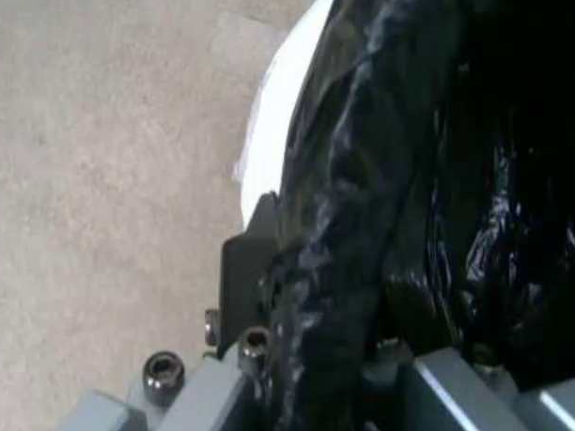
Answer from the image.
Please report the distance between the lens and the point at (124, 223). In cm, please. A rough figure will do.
44 cm.
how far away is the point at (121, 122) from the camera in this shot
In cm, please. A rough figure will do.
48 cm.
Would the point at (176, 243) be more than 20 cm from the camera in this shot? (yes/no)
Yes.
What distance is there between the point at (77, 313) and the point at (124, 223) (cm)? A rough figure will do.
8 cm.
